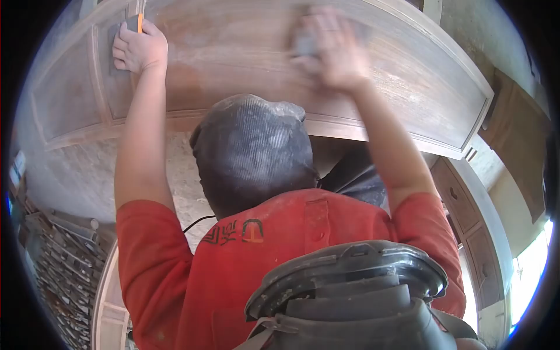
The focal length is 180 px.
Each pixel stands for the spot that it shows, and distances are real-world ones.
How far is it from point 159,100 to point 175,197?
662 mm

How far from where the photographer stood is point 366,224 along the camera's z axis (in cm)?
18.0

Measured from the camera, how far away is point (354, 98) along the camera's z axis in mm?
281

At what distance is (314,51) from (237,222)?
0.28 m

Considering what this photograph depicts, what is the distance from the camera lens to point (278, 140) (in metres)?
0.20

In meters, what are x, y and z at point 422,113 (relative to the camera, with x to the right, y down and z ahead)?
(0.370, -0.168, 0.352)

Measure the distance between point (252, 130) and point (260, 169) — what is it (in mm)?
46

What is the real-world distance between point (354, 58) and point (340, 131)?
0.17 meters

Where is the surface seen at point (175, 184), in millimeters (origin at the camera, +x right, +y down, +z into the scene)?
(-469, 33, 680)

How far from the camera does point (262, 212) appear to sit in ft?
0.67

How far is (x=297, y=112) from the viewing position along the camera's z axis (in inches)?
9.86

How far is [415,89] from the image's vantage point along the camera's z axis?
30.3 cm

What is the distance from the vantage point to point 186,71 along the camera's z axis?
0.829ft

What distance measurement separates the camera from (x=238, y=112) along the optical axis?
0.606 ft

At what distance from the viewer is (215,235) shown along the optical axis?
0.19 m

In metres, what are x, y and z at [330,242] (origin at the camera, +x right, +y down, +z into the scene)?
(0.049, 0.069, 0.174)
